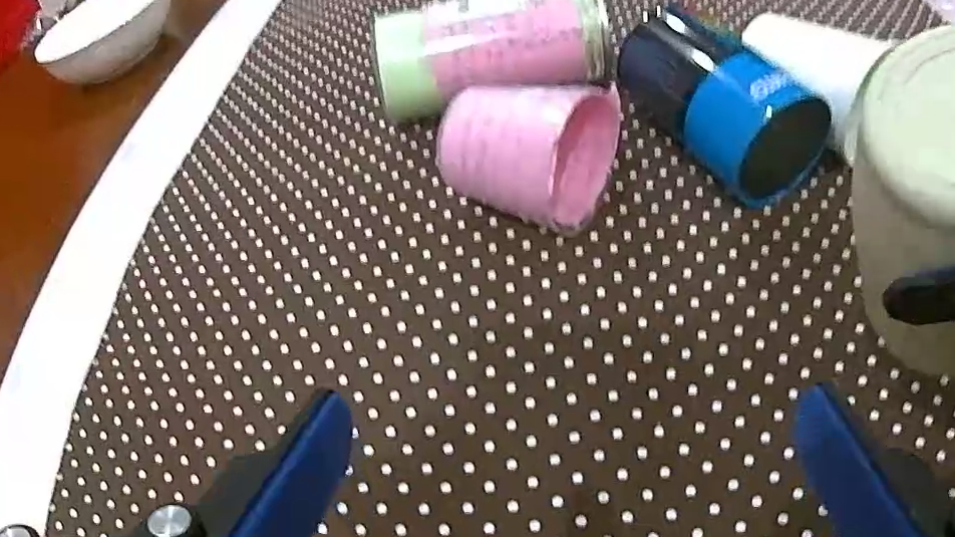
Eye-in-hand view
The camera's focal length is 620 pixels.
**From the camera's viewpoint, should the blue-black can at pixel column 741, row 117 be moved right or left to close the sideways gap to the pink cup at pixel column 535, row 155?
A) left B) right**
A)

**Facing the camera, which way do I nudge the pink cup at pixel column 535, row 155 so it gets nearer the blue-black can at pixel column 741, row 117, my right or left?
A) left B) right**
A)

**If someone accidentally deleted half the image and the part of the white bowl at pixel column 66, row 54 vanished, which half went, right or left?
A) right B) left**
B)

